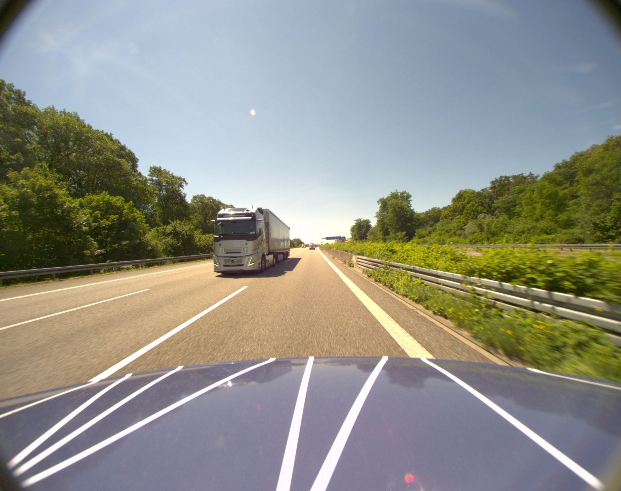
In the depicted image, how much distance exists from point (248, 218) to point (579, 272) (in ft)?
37.6

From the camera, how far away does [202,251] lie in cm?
3370

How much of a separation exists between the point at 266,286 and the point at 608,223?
2932 cm

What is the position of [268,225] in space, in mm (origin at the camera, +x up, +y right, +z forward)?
(1513, -2839, 14480)

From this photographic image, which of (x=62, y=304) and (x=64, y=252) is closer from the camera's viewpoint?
(x=62, y=304)

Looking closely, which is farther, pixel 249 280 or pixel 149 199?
pixel 149 199

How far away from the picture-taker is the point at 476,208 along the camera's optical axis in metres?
59.6

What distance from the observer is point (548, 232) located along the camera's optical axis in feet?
89.5

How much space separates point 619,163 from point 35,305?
41.8m

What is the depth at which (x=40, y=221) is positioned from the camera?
13841 mm

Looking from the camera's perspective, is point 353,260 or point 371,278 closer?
point 371,278

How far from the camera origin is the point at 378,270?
1033 centimetres

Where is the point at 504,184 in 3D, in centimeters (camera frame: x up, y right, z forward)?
(1907, 5847, 6629)

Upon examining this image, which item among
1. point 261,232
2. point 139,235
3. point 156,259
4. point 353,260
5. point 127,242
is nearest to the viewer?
point 261,232

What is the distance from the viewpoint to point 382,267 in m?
9.38

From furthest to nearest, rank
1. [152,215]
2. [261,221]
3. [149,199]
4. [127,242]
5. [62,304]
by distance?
[152,215], [149,199], [127,242], [261,221], [62,304]

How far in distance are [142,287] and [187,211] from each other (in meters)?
58.2

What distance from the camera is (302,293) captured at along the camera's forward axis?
24.6 feet

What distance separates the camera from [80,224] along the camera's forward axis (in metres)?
16.0

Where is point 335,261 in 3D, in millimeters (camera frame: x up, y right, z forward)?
(-1281, 2195, 20484)

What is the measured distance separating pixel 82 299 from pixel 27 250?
37.4 feet

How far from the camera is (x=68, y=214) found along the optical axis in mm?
15373

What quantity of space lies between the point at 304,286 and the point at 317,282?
971 millimetres
